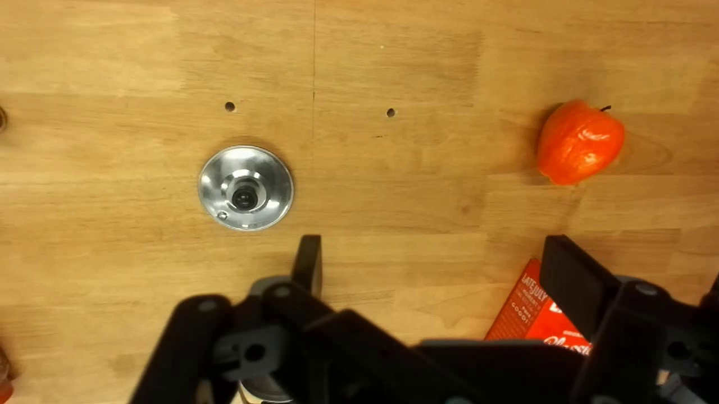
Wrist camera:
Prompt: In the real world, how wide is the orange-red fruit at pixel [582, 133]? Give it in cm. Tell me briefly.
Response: Width-wise, the orange-red fruit at pixel [582, 133] comes in at 7.3 centimeters.

